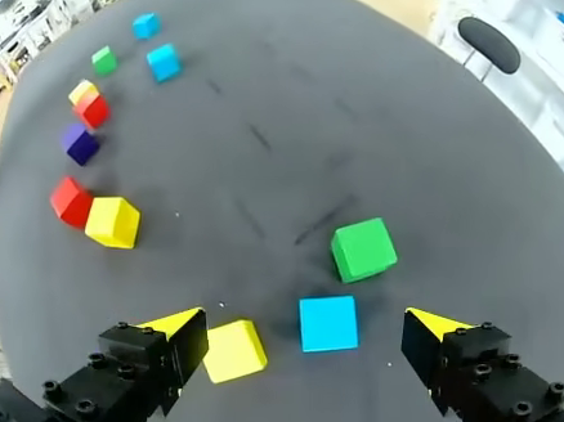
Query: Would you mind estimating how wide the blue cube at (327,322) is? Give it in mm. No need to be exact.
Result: about 31mm
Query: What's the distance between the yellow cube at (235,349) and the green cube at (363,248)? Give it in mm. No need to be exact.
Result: about 92mm
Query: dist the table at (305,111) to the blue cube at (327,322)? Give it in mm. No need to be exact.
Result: about 180mm
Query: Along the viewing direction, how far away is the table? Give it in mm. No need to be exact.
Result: about 233mm
